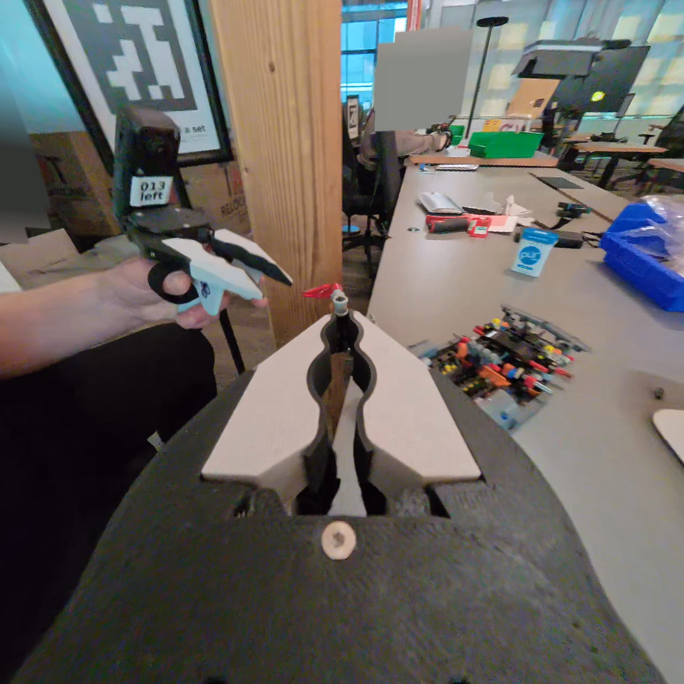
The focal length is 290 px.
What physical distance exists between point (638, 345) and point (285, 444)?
499mm

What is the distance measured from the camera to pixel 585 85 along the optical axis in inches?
192.70

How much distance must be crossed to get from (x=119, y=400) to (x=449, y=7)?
25.428ft

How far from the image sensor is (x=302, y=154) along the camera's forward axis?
1.759 feet

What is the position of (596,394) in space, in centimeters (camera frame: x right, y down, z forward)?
(27.5, 5.7, 31.0)

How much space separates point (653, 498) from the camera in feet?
0.748

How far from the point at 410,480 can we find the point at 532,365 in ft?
0.997

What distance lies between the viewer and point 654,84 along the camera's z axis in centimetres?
476.2

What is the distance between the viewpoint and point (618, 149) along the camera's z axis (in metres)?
3.050

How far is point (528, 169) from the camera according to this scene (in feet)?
4.800

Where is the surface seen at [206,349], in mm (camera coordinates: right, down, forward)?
(-266, 15, 562)

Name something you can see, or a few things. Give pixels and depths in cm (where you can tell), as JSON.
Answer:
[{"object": "blue-white container", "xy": [533, 255], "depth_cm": 50.8}, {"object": "wooden post", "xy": [285, 148], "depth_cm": 53.6}, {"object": "blue bin", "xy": [647, 252]}]

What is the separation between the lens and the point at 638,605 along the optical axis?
18.0 centimetres

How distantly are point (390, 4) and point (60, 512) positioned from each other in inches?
279.11

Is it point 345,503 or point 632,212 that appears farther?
point 632,212

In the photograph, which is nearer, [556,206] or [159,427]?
[159,427]

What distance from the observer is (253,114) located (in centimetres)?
51.4

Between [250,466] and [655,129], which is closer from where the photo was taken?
[250,466]
